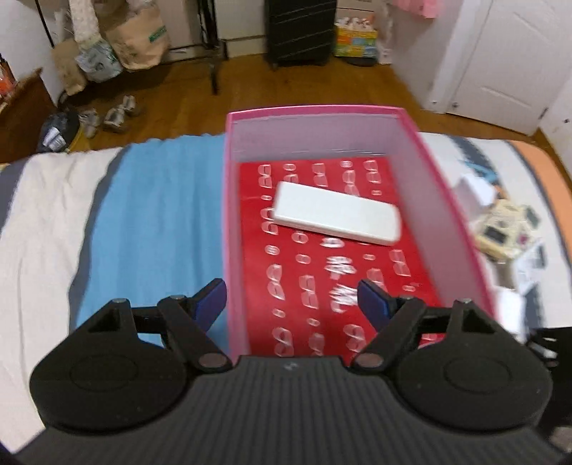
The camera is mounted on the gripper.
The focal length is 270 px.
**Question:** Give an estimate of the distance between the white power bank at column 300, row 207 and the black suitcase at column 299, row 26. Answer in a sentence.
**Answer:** I'd say 1256mm.

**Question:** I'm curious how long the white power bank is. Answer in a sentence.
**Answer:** I'd put the white power bank at 148mm.

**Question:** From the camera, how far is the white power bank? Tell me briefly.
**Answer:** 294mm, roughly.

